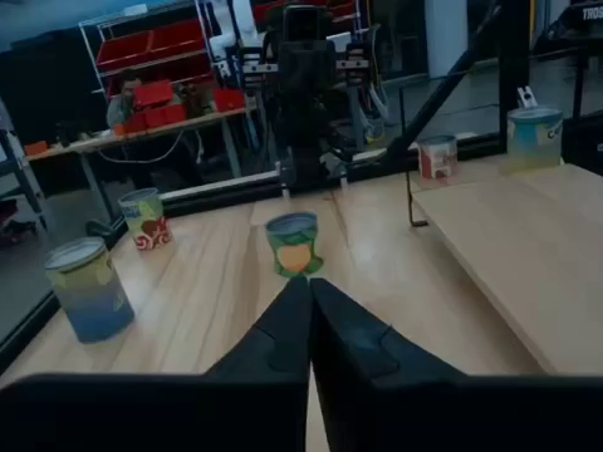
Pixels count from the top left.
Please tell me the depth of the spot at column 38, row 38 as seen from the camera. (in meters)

about 3.7 m

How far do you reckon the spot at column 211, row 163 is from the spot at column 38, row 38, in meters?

about 2.1 m

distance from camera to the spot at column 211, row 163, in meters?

about 3.5 m

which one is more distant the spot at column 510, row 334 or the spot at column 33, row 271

the spot at column 33, row 271

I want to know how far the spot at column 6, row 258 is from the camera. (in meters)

about 3.1 m

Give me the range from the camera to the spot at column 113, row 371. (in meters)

about 0.4 m

